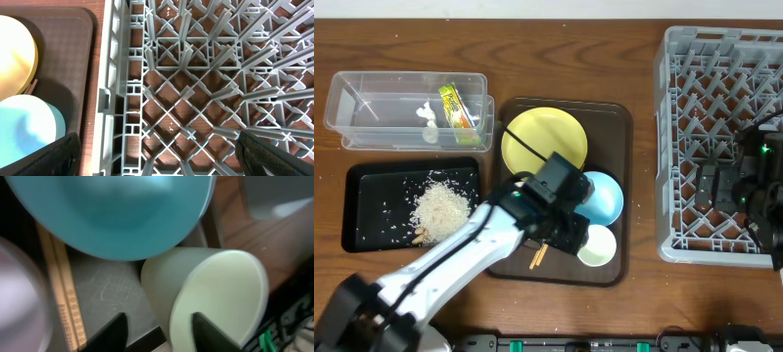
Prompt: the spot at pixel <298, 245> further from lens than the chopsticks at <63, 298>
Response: yes

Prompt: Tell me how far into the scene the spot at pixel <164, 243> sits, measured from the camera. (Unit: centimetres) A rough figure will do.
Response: 12

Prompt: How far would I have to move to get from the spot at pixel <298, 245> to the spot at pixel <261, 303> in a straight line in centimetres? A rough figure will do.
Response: 22

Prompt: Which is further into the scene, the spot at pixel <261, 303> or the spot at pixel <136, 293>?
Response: spot at pixel <136, 293>

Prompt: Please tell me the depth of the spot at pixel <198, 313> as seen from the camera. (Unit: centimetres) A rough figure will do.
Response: 9

